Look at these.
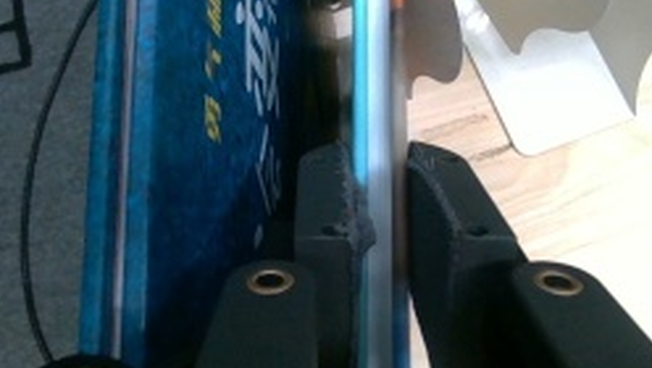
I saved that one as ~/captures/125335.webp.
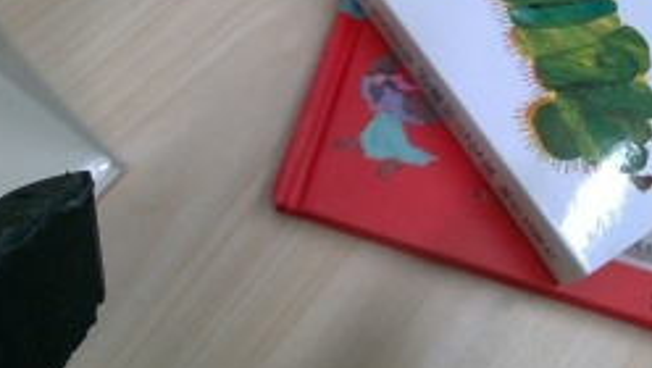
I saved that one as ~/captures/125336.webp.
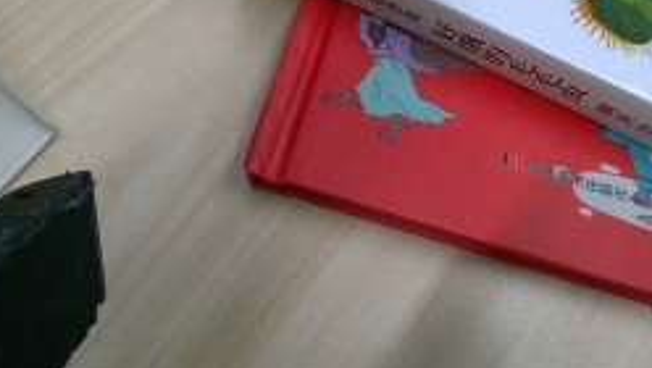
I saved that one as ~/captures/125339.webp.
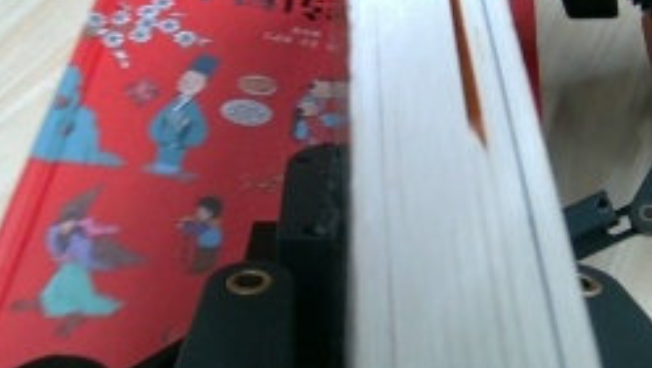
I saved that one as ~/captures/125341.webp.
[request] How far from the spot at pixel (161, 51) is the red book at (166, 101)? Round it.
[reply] approx. 2 cm
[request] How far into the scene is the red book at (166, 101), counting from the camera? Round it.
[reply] approx. 20 cm
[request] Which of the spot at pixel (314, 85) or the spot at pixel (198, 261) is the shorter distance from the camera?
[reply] the spot at pixel (198, 261)
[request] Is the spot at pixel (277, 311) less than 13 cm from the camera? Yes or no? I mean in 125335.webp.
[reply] yes
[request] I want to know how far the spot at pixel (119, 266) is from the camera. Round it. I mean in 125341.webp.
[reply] approx. 17 cm
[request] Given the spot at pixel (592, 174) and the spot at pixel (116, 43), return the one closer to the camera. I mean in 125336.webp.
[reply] the spot at pixel (592, 174)
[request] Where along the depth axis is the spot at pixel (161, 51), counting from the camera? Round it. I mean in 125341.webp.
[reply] approx. 21 cm
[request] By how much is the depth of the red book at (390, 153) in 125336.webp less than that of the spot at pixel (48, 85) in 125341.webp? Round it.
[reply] 4 cm
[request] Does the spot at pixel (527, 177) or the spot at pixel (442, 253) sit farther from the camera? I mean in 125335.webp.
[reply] the spot at pixel (527, 177)
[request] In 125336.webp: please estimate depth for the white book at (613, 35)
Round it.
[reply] approx. 17 cm
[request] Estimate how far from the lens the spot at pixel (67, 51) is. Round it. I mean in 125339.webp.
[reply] approx. 14 cm
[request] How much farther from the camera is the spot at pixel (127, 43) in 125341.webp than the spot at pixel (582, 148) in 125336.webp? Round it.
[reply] 5 cm
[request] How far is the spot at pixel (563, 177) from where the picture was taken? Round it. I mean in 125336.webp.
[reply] approx. 16 cm
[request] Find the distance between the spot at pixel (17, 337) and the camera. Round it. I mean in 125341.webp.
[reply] approx. 16 cm
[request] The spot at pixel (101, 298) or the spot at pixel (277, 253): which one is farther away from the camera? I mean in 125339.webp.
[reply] the spot at pixel (277, 253)
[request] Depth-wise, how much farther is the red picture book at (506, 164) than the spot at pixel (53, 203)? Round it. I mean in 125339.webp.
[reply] approx. 6 cm
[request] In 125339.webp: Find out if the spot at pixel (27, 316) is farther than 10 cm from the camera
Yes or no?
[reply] no
